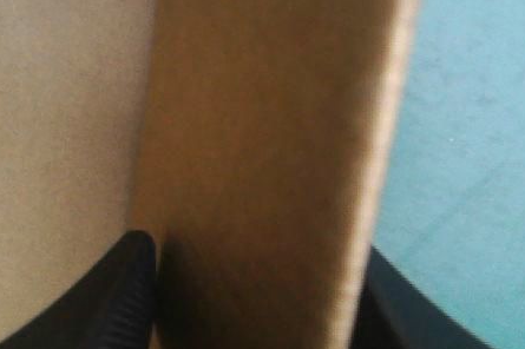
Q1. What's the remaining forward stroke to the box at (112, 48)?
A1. Approx. 41 mm

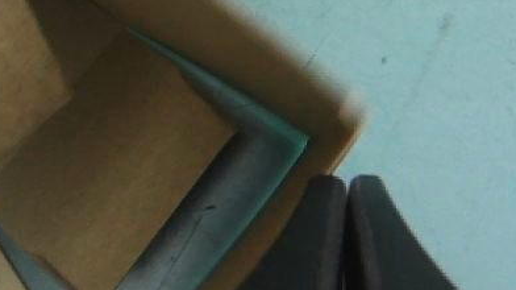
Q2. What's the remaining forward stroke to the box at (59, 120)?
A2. Approx. 157 mm

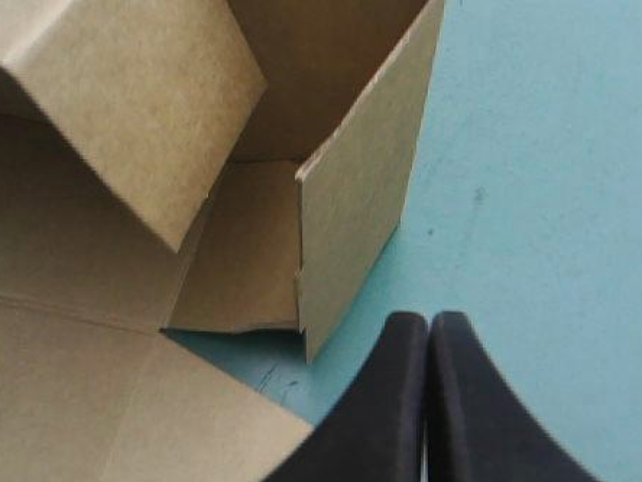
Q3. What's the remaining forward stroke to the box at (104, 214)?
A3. Approx. 253 mm

